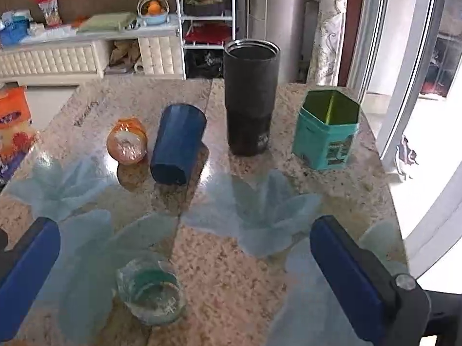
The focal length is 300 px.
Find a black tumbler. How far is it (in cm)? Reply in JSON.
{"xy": [252, 120], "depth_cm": 41.3}
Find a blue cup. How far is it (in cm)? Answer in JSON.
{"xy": [182, 123], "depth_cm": 44.6}
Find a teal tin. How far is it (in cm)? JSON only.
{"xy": [334, 129], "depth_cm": 38.1}
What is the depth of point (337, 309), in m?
0.271
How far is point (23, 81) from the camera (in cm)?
218.4
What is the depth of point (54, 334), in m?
0.272
